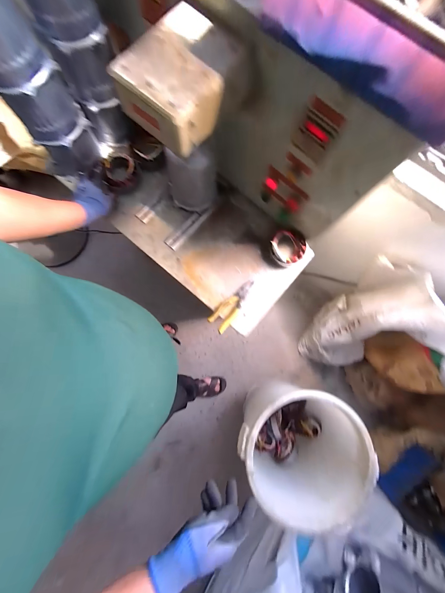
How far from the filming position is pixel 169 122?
15.08 inches

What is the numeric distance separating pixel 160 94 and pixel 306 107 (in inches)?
10.26

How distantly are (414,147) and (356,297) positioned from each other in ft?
2.97

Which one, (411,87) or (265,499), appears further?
(265,499)

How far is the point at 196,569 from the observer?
1.142ft

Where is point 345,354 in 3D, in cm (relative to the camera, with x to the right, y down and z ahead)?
(68.0, 32.1, 127.3)

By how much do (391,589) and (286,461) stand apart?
43.1 cm

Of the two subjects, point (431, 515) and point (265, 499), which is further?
point (431, 515)

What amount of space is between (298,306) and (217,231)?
36.74 inches

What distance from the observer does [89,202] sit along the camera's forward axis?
616mm

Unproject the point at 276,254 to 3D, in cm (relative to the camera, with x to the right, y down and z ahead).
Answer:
(16.7, -13.0, 70.8)

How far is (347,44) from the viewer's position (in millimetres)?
313

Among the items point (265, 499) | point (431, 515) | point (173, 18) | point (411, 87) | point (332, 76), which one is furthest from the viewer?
point (431, 515)

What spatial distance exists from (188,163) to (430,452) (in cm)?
158.8

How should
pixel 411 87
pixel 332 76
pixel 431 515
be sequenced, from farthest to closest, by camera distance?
pixel 431 515, pixel 332 76, pixel 411 87

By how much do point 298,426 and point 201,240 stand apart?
3.093ft

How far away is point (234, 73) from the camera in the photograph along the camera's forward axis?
40.8 centimetres

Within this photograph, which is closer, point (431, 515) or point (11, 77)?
point (11, 77)

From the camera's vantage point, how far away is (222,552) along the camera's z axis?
0.36 m

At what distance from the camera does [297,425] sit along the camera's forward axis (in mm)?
1062

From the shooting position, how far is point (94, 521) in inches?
47.08

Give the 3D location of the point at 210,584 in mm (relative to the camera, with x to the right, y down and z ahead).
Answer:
(-63, 1471, 1170)

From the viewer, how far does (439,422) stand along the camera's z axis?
1183 mm
